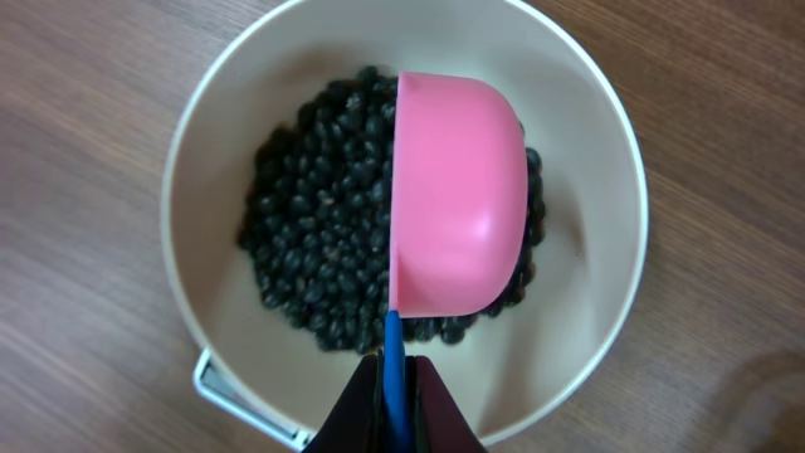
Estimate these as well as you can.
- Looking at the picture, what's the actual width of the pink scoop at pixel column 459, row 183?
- approximately 0.037 meters
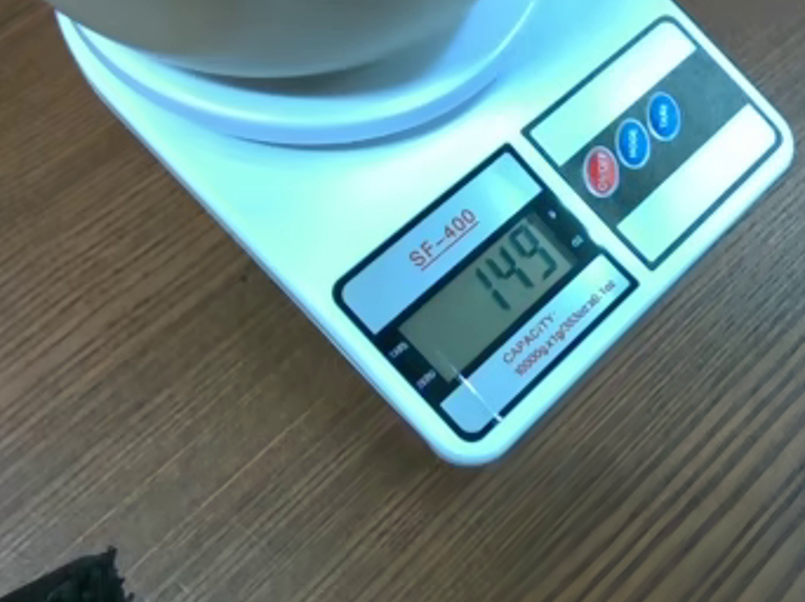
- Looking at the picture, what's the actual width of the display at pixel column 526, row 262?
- approximately 0.019 meters
